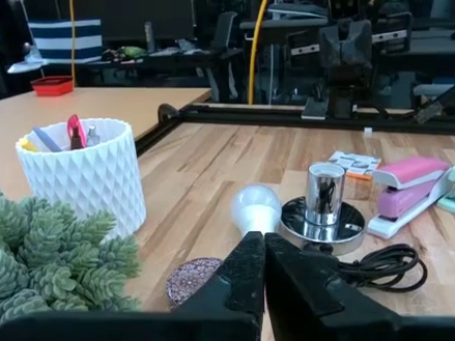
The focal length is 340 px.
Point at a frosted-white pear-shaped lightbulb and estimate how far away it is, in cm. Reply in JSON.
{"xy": [256, 205], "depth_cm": 36.9}
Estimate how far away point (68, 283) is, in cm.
18.7
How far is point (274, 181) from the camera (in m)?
0.511
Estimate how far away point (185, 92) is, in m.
1.140
